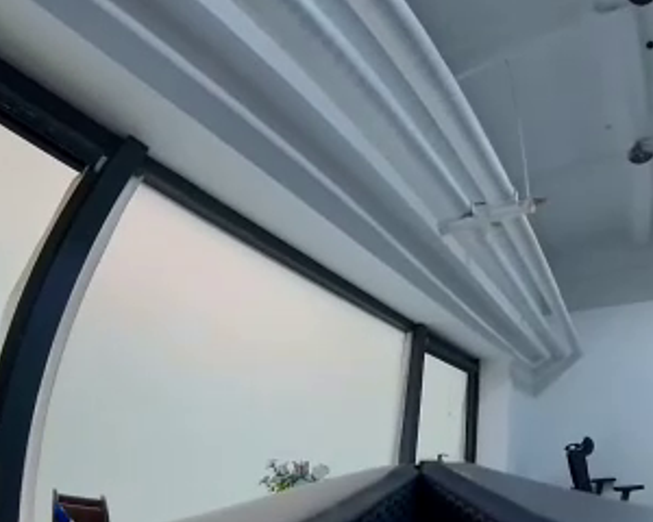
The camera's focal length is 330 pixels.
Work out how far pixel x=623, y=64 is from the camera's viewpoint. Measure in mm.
1434
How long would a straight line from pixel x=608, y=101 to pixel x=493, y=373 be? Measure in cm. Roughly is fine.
226
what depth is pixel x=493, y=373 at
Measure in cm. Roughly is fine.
225
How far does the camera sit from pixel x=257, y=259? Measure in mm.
1364
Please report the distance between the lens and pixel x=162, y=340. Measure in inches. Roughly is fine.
41
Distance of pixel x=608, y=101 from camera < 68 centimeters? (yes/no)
no
